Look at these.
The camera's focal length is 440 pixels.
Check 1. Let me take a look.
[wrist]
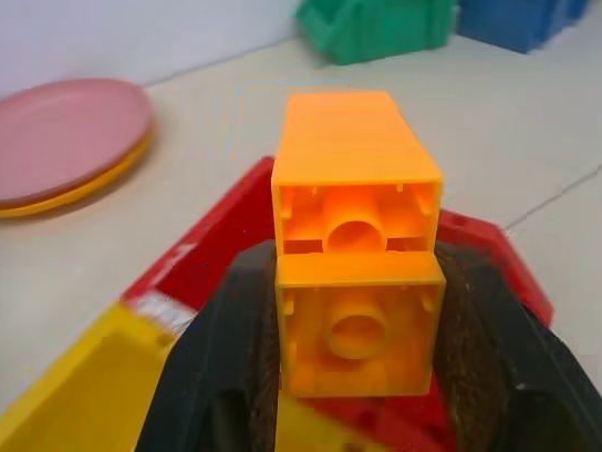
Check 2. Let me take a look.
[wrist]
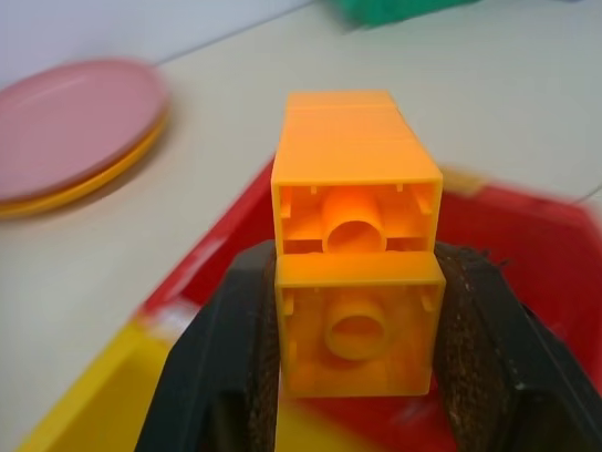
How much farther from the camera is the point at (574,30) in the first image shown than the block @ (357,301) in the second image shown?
49 centimeters
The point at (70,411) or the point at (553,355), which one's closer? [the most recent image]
The point at (553,355)
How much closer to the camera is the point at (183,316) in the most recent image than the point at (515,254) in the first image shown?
4 centimeters
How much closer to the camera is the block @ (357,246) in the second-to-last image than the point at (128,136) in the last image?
27 centimeters
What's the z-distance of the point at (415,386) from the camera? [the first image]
9 centimeters
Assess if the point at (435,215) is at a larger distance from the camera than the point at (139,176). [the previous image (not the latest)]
No
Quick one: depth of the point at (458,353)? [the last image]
7 centimeters
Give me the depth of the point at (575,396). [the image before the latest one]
6 centimeters
